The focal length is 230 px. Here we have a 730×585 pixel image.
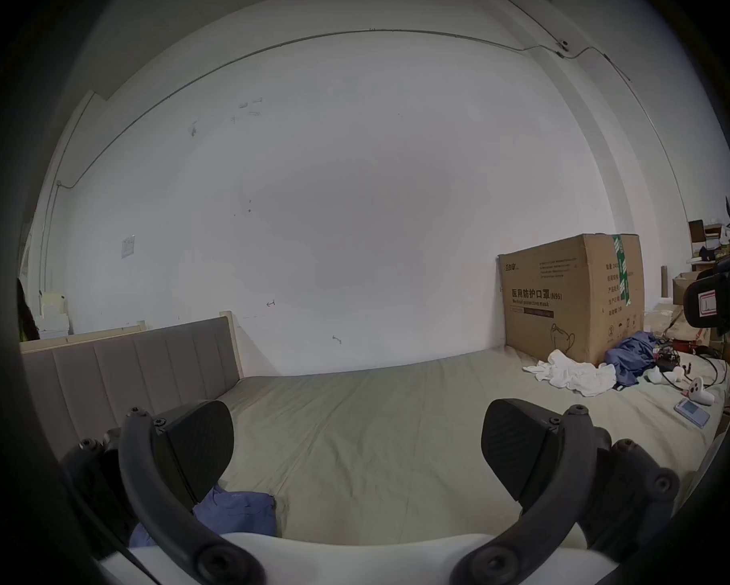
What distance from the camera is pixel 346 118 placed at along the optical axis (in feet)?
3.674

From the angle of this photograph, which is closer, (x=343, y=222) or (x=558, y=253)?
(x=558, y=253)

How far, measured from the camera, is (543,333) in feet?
2.557

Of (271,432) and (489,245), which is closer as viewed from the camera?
(271,432)

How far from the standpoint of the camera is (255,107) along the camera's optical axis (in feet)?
3.710

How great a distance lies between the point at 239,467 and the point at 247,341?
33.28 inches

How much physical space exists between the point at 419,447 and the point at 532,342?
2.517 feet

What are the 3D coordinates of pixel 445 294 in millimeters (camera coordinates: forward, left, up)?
(1121, -414, -11)

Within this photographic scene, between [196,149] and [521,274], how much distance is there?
2.209m

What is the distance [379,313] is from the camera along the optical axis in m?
1.129

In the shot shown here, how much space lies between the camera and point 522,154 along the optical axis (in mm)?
1092

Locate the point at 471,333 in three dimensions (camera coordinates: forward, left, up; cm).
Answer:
(112.0, -56.8, -21.7)

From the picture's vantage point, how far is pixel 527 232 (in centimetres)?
110.4

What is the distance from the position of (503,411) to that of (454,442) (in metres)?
0.524

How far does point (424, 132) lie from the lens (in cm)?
111.1

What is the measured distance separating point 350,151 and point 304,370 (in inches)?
48.36

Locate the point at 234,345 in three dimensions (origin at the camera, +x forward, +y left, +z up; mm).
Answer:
(1106, 721, -296)

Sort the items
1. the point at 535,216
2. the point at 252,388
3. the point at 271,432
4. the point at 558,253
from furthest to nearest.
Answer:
the point at 535,216 → the point at 252,388 → the point at 558,253 → the point at 271,432

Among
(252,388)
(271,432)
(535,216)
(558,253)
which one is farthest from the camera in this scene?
(535,216)

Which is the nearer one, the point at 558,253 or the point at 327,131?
the point at 558,253

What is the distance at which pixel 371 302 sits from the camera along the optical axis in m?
1.130

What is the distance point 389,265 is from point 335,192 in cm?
47.9

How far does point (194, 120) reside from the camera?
114.1 cm
